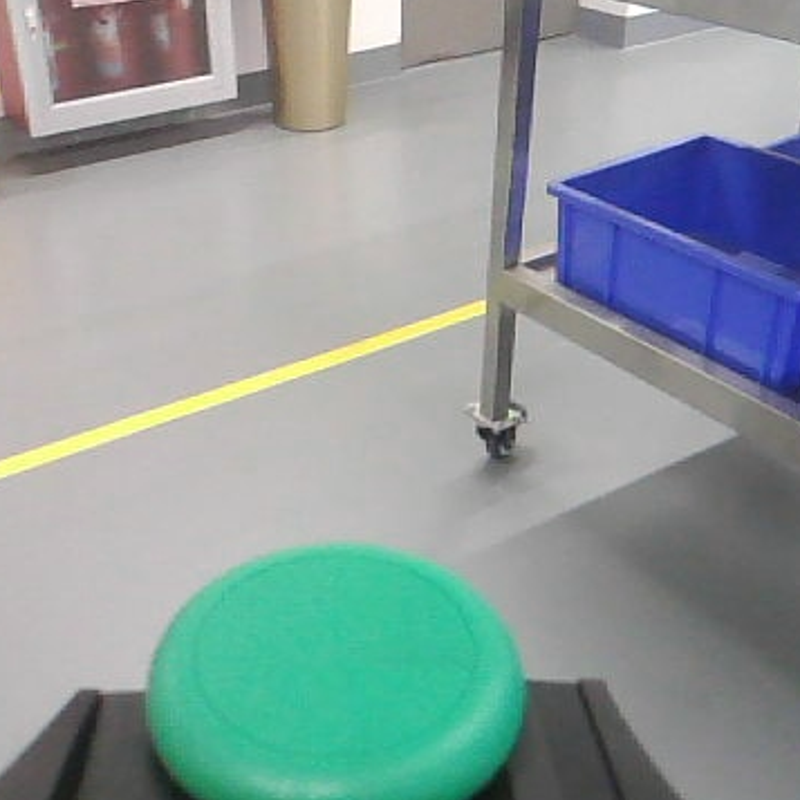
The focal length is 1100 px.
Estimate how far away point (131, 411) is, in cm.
214.3
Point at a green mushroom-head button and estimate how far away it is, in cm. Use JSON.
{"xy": [337, 684], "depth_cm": 10.3}
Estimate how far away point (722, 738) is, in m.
1.44
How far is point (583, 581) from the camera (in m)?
1.70
